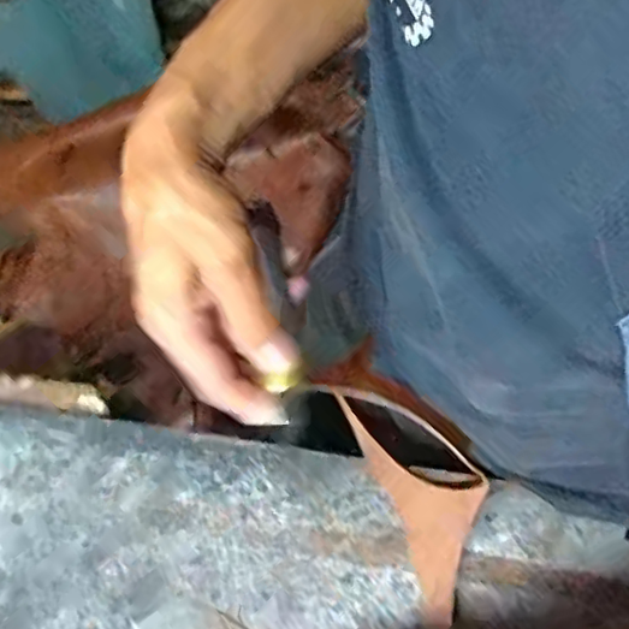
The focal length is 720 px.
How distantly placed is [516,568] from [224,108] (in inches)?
11.93

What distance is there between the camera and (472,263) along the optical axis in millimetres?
311

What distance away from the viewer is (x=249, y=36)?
365 millimetres

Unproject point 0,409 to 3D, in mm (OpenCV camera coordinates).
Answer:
(-207, 63, 485)

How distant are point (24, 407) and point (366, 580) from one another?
0.814 ft

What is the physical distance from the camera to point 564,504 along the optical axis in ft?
1.384

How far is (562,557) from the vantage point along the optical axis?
1.365ft

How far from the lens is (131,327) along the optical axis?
147.4cm

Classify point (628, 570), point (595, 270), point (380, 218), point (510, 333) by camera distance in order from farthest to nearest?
point (628, 570)
point (380, 218)
point (510, 333)
point (595, 270)

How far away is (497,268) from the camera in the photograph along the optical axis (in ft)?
0.991

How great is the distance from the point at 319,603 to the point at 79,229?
4.304ft

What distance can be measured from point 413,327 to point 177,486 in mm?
188

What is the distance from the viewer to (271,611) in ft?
1.379

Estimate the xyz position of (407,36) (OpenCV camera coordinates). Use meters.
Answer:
(0.036, -0.108, 0.279)

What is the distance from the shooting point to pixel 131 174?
344 mm

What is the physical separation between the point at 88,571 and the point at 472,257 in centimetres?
29.8

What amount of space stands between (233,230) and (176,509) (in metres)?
0.201

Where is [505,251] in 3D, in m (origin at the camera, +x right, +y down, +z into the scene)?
(0.079, -0.026, 0.296)

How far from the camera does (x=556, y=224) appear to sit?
0.266m

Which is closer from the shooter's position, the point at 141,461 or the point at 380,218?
the point at 380,218

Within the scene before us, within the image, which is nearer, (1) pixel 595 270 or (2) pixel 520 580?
(1) pixel 595 270

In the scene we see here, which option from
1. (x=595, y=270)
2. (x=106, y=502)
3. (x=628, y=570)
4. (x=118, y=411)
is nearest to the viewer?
(x=595, y=270)
